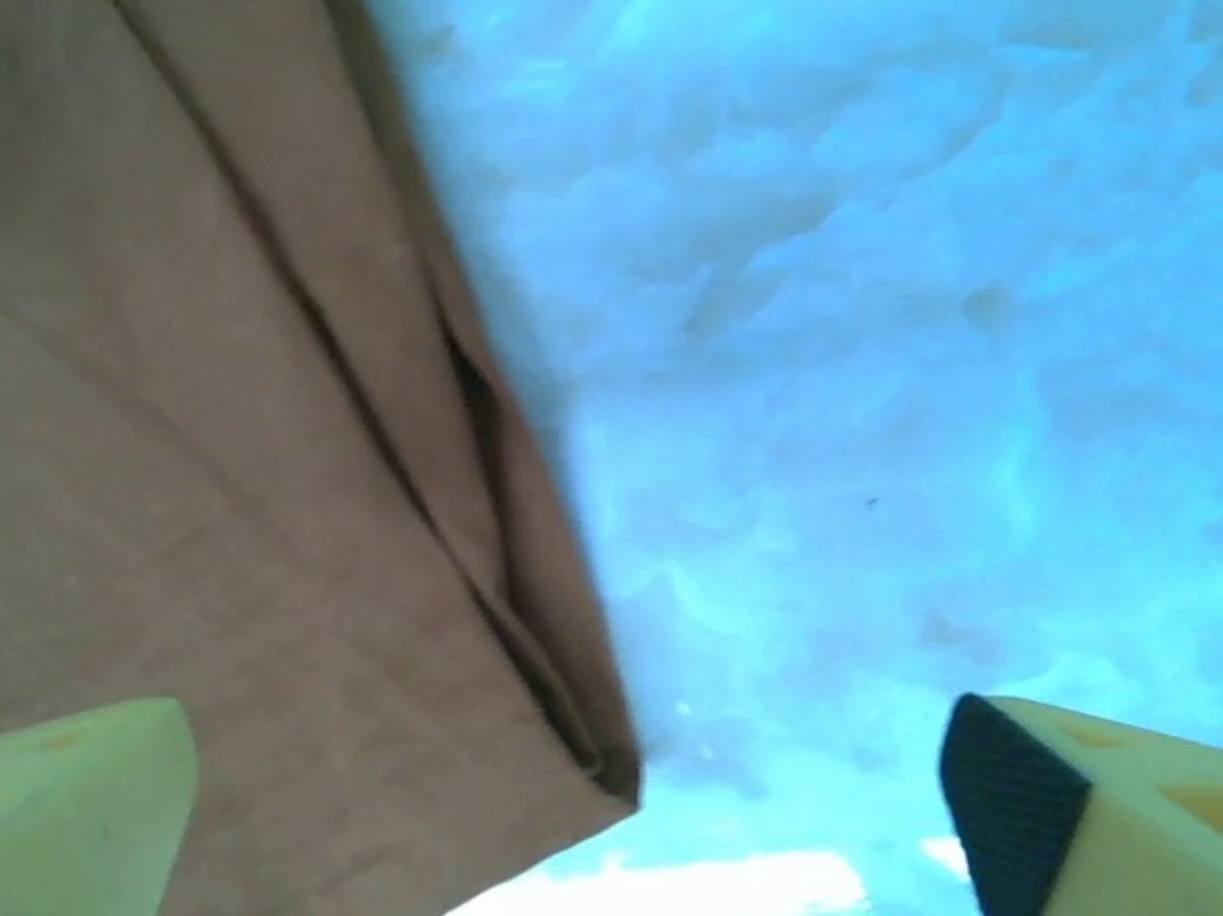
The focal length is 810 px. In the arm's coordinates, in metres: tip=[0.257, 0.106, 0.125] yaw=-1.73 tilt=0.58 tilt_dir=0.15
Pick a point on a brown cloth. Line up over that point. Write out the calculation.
Brown cloth: at (230, 475)
Going straight down, the gripper lands at: (658, 614)
Gap right in the picture ≈ -0.120 m
Gap up in the picture ≈ 0.037 m
Picture right, in the arm's axes = (cos(yaw), sin(yaw)) = (cos(-1.73), sin(-1.73)) = (-0.159, -0.987)
Picture up, in the arm's axes = (-sin(yaw), cos(yaw)) = (0.987, -0.159)
Move = gap right × picture right + gap up × picture up = -0.120 × (-0.159, -0.987) + 0.037 × (0.987, -0.159) = (0.056, 0.113) m
New position = tip + move = (0.257, 0.106) + (0.056, 0.113) = (0.313, 0.219) m
Length of the move = √(0.056² + 0.113²) = 0.126 m
Lined up already (within 0.02 m)? 0.126 ≥ 0.02, so no
